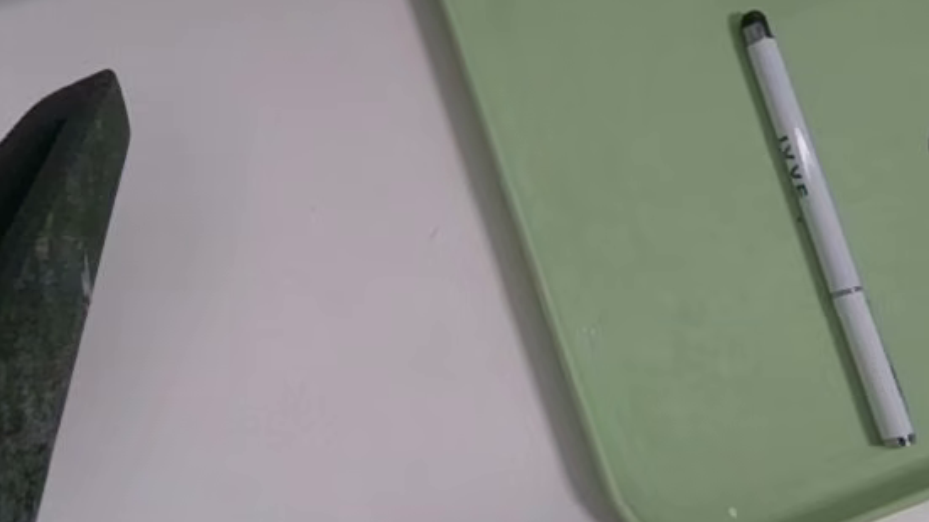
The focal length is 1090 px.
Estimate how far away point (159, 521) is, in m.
0.295
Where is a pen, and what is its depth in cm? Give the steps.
Pixel: (823, 226)
Opposite edges: (748, 11), (901, 447)
Size in the image = sqrt((901 - 748)^2 + (447 - 11)^2) = 462 px
Actual size: about 13.9 cm
Depth = focal length * actual size / size in the image = 1090 * 13.9 / 462 = 32.8 cm
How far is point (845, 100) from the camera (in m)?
0.349
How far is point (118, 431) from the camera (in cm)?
30.1
